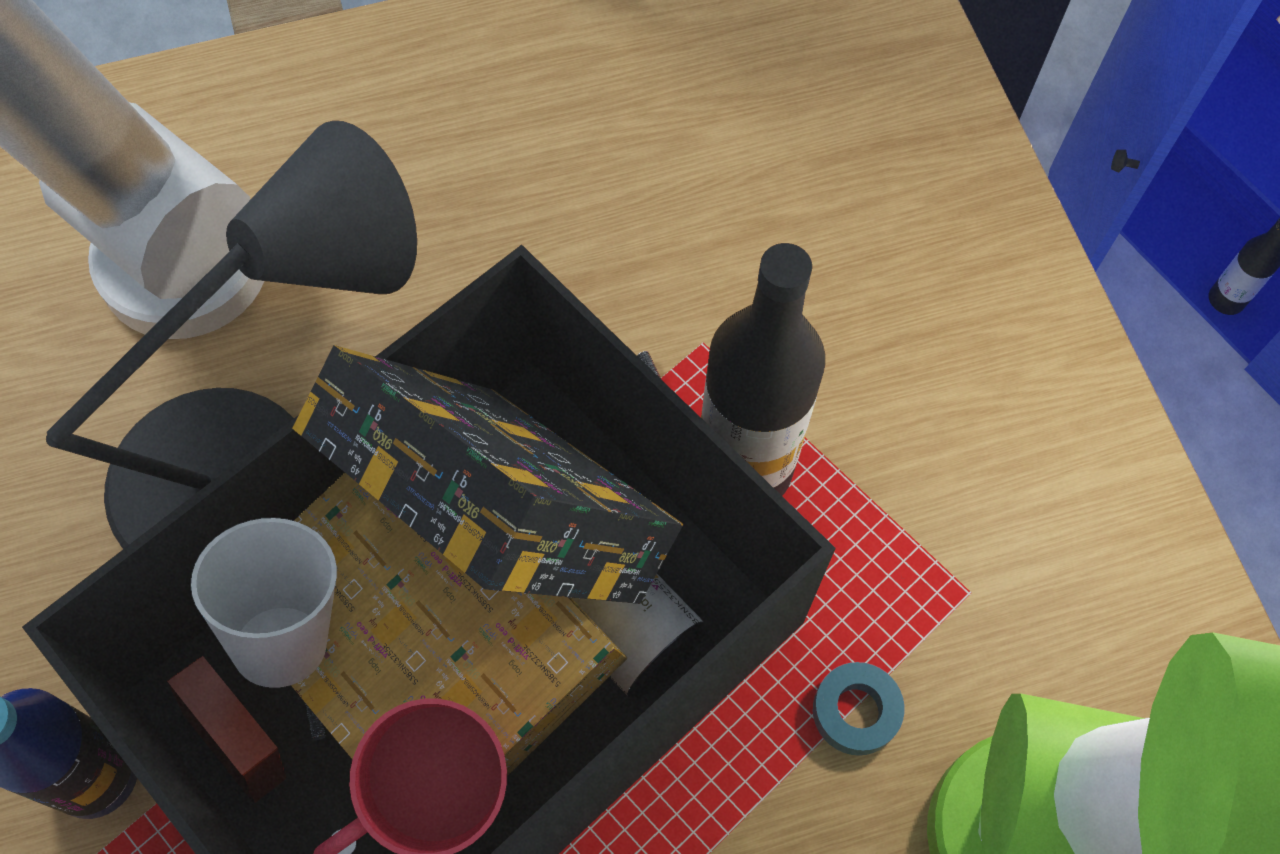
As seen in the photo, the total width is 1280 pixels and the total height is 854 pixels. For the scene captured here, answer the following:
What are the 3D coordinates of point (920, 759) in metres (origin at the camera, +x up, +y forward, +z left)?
(-0.236, 0.971, -0.199)

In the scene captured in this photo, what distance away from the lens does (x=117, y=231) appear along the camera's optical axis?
989mm

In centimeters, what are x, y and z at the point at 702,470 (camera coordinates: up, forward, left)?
(-3.0, 93.9, -4.3)

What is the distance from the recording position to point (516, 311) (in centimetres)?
99.8

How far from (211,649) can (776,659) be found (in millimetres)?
411

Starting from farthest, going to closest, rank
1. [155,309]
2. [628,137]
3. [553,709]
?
1. [628,137]
2. [155,309]
3. [553,709]

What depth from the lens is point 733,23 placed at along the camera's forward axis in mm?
1239

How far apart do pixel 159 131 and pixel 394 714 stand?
505mm

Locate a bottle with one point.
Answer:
(767, 369)

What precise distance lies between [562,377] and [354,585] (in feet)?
0.795

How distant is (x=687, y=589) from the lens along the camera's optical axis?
101.7cm

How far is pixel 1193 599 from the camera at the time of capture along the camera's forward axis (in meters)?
1.021

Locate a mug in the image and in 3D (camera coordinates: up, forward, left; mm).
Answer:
[424, 780], at (-220, 853, 134)

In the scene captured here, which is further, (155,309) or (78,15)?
(78,15)

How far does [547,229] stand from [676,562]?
31.2cm

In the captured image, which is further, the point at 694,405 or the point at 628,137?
the point at 628,137

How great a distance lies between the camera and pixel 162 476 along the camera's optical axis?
38.38 inches

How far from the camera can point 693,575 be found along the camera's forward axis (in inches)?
40.22

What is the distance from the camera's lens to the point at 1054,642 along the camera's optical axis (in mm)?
1007
